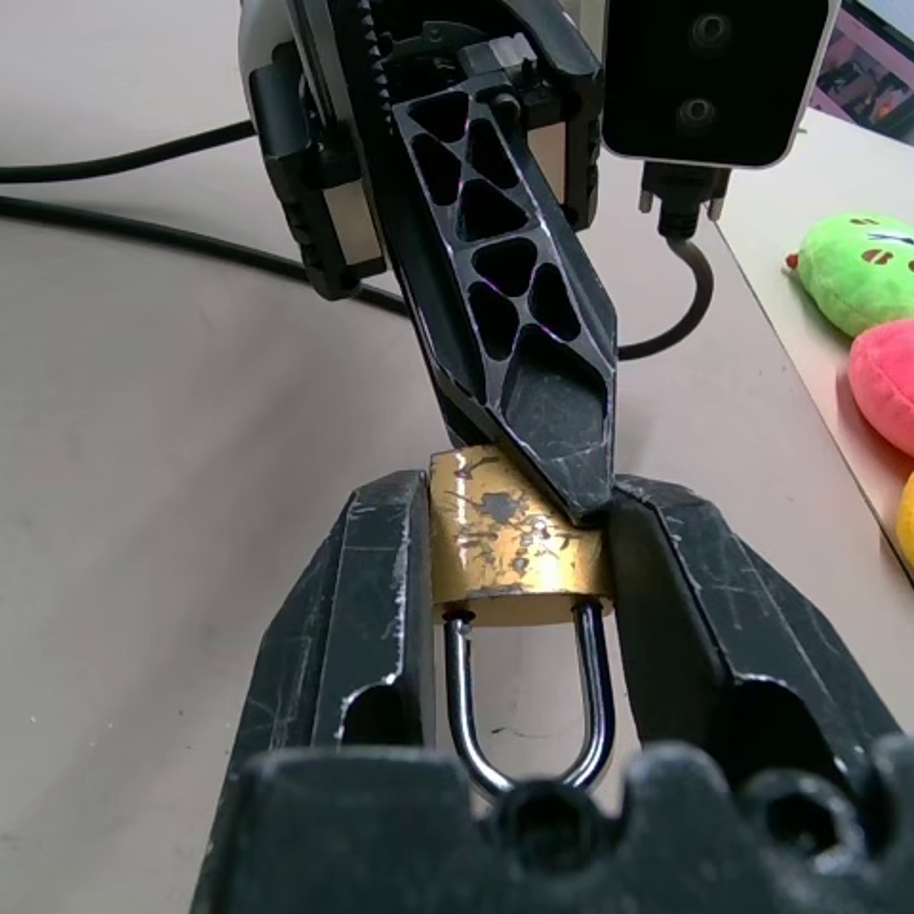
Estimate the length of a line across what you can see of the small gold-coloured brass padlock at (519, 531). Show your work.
Physical size ~ 2.1 cm
Opposite edges: (517, 467), (522, 624)
Size in pixels = sqrt((522 - 517)**2 + (624 - 467)**2) = 157 px
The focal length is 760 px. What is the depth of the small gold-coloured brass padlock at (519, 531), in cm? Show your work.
Distance = focal length * physical size / size in pixels = 760 * 2.1 / 157 = 10.2 cm
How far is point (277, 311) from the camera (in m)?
0.256
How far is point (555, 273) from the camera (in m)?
0.112
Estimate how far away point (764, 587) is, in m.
0.070
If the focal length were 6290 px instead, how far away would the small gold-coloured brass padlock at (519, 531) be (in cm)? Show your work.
Distance = focal length * physical size / size in pixels = 6290 * 2.1 / 157 = 84.1 cm
